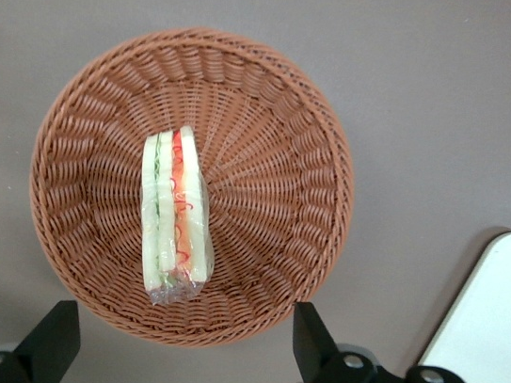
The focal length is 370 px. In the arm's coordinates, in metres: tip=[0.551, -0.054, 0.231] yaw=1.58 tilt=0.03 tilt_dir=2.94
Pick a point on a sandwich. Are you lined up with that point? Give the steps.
Sandwich: pixel (177, 215)
Where the gripper would land: (198, 237)
Offset right in the image ≈ -0.017 m
Offset up in the image ≈ 0.016 m
Image right, in the arm's axes = (cos(yaw), sin(yaw)) = (cos(1.58), sin(1.58)) = (-0.009, 1.000)
Image up, in the arm's axes = (-sin(yaw), cos(yaw)) = (-1.000, -0.009)
Move = offset right * image right + offset up * image up = -0.017 * (-0.009, 1.000) + 0.016 * (-1.000, -0.009) = (-0.016, -0.017) m
New position = tip + move = (0.551, -0.054) + (-0.016, -0.017) = (0.535, -0.071) m
Length of the move = sqrt((-0.016)^2 + (-0.017)^2) = 0.023 m
Lined up (within 0.02 m)? 0.023 >= 0.02, so no
